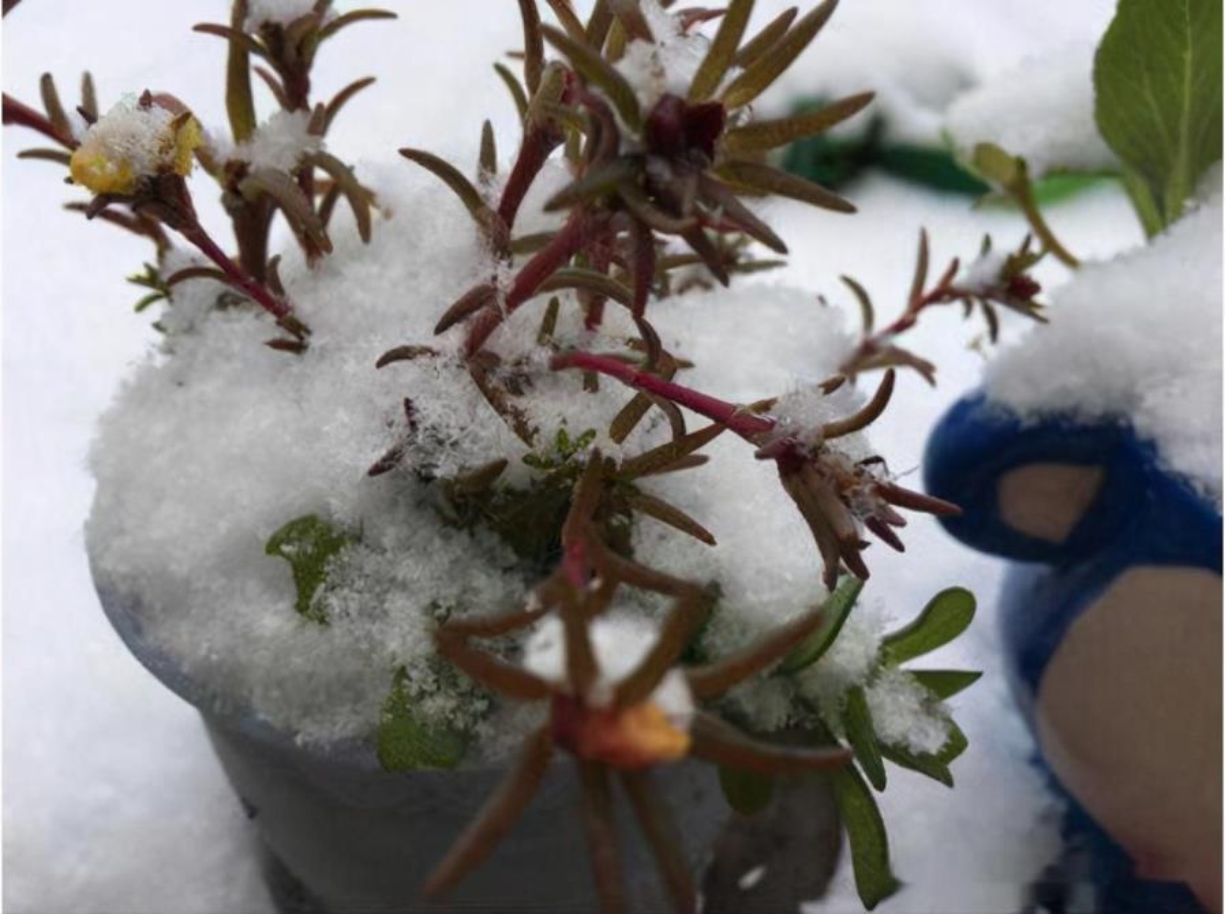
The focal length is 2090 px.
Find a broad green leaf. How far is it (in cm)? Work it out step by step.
Pixel: (864, 737)
Edge pixels: (850, 689), (879, 790)
Size in the image = sqrt((879 - 850)^2 + (790 - 689)^2) = 105 px
True size ≈ 1.8 cm
Distance from the camera = focal length * true size / size in the image = 2090 * 1.8 / 105 = 35.8 cm
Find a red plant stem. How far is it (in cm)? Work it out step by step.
Pixel: (671, 393)
Edge pixels: (559, 355), (772, 429)
Size in the image = sqrt((772 - 559)^2 + (429 - 355)^2) = 225 px
True size ≈ 3.5 cm
Distance from the camera = focal length * true size / size in the image = 2090 * 3.5 / 225 = 32.5 cm
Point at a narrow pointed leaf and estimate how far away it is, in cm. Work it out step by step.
Pixel: (793, 126)
Edge pixels: (723, 146), (873, 97)
Size in the image = sqrt((873 - 723)^2 + (146 - 97)^2) = 158 px
True size ≈ 2.3 cm
Distance from the camera = focal length * true size / size in the image = 2090 * 2.3 / 158 = 30.4 cm
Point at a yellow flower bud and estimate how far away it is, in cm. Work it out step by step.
Pixel: (134, 148)
Edge pixels: (68, 169), (199, 126)
Size in the image = sqrt((199 - 68)^2 + (169 - 126)^2) = 138 px
True size ≈ 2.2 cm
Distance from the camera = focal length * true size / size in the image = 2090 * 2.2 / 138 = 33.3 cm
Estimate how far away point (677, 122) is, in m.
0.284
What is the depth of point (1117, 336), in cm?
44.9
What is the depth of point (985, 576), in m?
0.504
